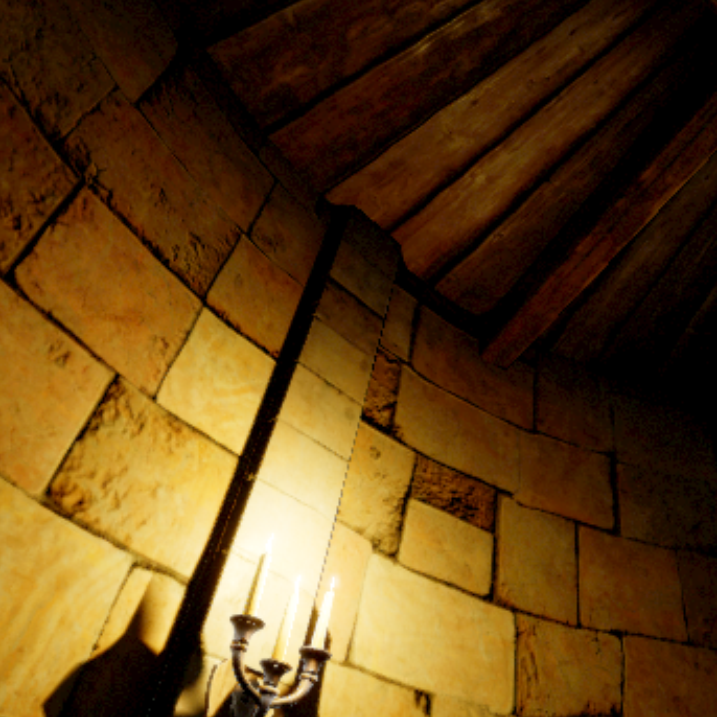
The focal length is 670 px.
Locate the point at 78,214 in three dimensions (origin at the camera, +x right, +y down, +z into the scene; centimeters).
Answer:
(-118, -61, 299)

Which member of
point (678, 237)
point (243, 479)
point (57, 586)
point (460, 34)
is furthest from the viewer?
point (678, 237)

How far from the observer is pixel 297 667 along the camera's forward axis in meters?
2.90

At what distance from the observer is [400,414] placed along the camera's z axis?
13.5 ft

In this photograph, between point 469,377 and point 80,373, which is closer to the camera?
point 80,373

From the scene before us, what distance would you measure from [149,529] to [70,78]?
6.52 feet

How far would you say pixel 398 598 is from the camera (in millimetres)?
3450

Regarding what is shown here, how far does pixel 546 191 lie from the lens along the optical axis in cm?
422

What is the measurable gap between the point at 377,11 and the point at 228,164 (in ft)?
3.89

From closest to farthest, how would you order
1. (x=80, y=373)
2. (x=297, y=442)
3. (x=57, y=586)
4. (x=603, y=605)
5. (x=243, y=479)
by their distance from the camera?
(x=57, y=586) < (x=80, y=373) < (x=243, y=479) < (x=297, y=442) < (x=603, y=605)

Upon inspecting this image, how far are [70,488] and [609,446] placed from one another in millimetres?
3603

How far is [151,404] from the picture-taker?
3.02 m

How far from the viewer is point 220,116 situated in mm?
4024

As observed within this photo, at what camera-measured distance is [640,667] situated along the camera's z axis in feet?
12.1

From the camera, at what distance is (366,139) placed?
167 inches

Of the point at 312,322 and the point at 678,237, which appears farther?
the point at 678,237

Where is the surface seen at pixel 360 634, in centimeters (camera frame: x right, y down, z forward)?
(2, 133, 323)

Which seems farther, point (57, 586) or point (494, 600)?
point (494, 600)

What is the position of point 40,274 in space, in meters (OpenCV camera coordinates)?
(-1.23, -0.33, 2.76)

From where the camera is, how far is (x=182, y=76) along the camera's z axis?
3.81 metres

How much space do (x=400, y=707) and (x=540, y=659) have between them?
3.02ft

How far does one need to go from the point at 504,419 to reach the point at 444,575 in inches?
52.5

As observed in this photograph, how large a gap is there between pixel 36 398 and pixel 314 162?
2486 mm
